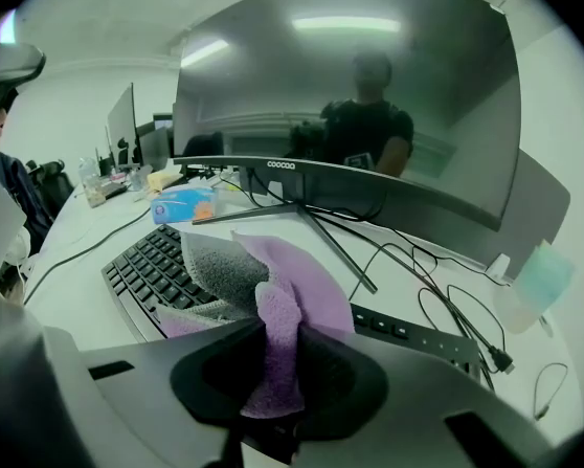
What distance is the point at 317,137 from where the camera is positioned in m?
0.193

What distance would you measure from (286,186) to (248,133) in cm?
17.1

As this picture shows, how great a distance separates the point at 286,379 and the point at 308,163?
0.756 ft

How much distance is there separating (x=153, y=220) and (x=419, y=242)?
57.0 centimetres

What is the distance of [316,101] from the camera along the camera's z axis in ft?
0.580

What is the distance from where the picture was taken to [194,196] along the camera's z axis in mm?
296

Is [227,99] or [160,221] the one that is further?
[160,221]

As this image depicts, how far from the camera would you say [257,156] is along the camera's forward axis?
23.5 centimetres

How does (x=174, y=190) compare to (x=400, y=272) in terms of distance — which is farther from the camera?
(x=174, y=190)

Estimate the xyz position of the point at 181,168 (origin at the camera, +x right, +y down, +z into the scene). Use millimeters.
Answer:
(-437, -270, 536)

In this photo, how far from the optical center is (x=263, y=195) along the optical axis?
42.0 centimetres

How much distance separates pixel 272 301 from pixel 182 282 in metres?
0.110

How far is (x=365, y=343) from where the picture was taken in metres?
0.064

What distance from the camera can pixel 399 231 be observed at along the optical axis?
310 mm

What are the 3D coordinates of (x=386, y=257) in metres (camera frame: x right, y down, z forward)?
(0.162, 0.038, 0.250)

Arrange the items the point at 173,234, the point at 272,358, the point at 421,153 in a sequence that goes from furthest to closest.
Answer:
the point at 173,234
the point at 421,153
the point at 272,358

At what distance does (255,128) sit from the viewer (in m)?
0.221
